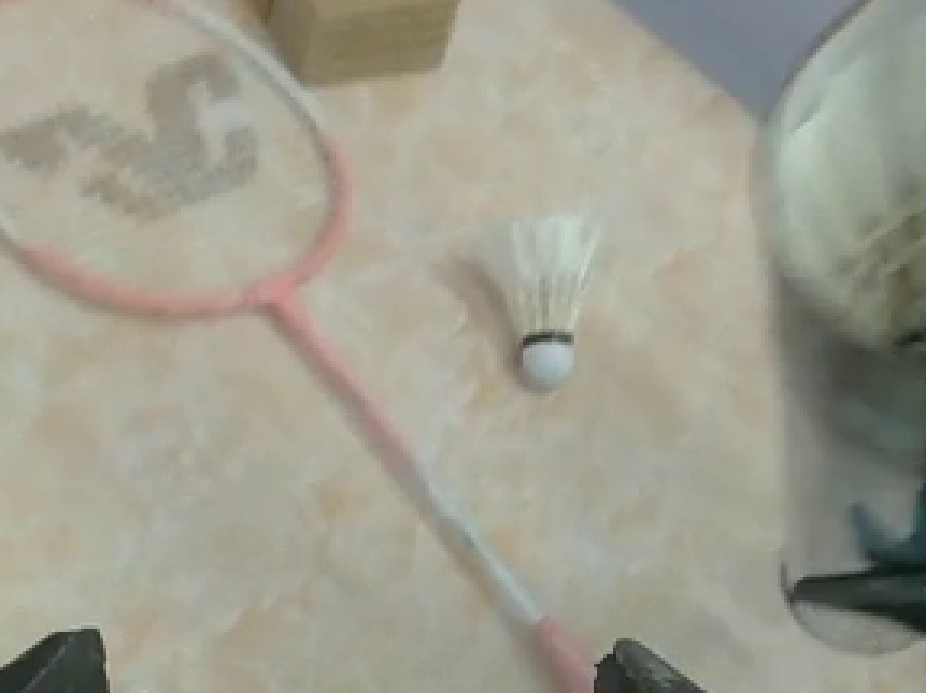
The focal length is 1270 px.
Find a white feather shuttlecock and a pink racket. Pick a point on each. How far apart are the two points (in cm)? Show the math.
White feather shuttlecock: pixel (550, 253), depth ≈ 63.7 cm
Pink racket: pixel (146, 156), depth ≈ 65.6 cm
Gap in the image plane ≈ 21.4 cm
Depth gap = 65.6 − 63.7 = 1.9 cm
Straight-line distance = √(gap in the image plane² + depth gap²) = √(21.4² + 1.9²) = 21.5 cm
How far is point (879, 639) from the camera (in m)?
0.377
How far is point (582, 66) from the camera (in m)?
0.788
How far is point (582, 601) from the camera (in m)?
0.598
